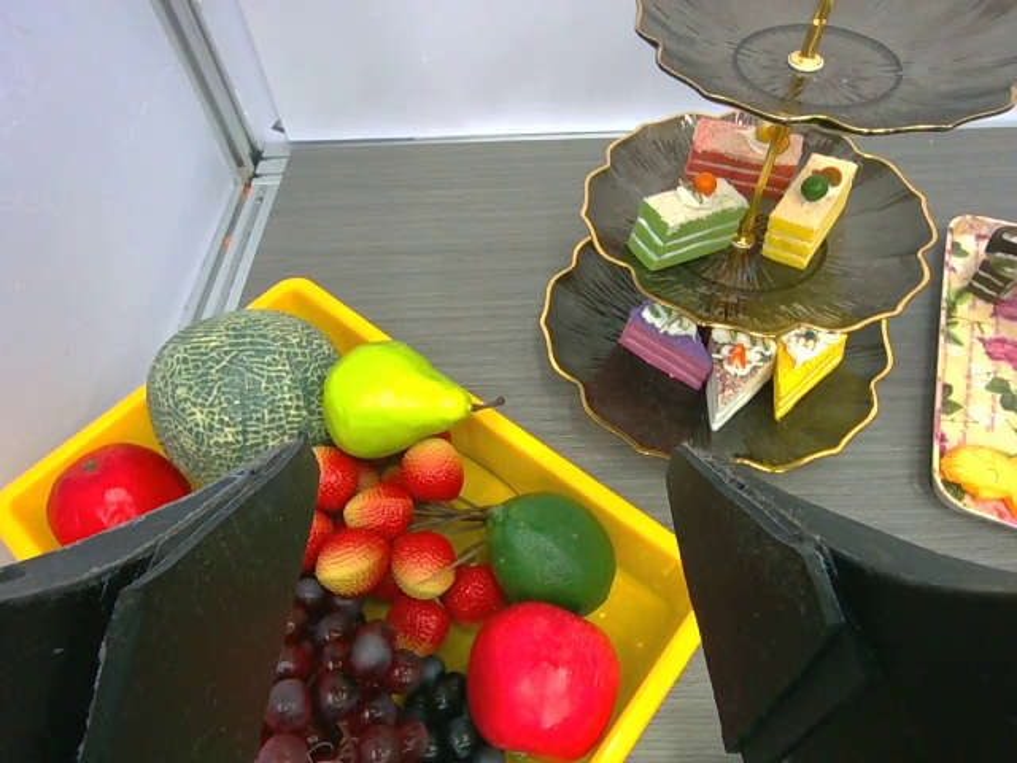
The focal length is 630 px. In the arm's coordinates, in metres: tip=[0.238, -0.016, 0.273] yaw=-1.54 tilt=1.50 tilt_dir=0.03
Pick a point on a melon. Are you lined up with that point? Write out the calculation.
Melon: pixel (239, 377)
Where the gripper would land if lowered vertically: (519, 647)
Offset right in the image: about -0.153 m
Offset up in the image: about 0.137 m
Image right, in the arm's axes = (cos(yaw), sin(yaw)) = (cos(-1.54), sin(-1.54)) = (0.031, -1.000)
Image up, in the arm's axes = (-sin(yaw), cos(yaw)) = (1.000, 0.031)
Move = offset right * image right + offset up * image up = -0.153 * (0.031, -1.000) + 0.137 * (1.000, 0.031) = (0.132, 0.157) m
Goal = tip + move = (0.238, -0.016) + (0.132, 0.157) = (0.370, 0.141) m
Distance to move = sqrt(0.132^2 + 0.157^2) = 0.205 m
Lined up (within 0.02 m)? 0.205 >= 0.02, so no
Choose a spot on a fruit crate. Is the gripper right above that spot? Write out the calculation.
Fruit crate: pixel (647, 620)
Where the gripper would land if lowered vertically: (519, 647)
Offset right in the image: about 0.075 m
Offset up in the image: about 0.030 m
Image right, in the arm's axes = (cos(yaw), sin(yaw)) = (cos(-1.54), sin(-1.54)) = (0.031, -1.000)
Image up, in the arm's axes = (-sin(yaw), cos(yaw)) = (1.000, 0.031)
Move = offset right * image right + offset up * image up = 0.075 * (0.031, -1.000) + 0.030 * (1.000, 0.031) = (0.032, -0.074) m
Goal = tip + move = (0.238, -0.016) + (0.032, -0.074) = (0.270, -0.090) m
Distance to move = sqrt(0.032^2 + (-0.074)^2) = 0.081 m
Lined up (within 0.02 m)? 0.081 >= 0.02, so no
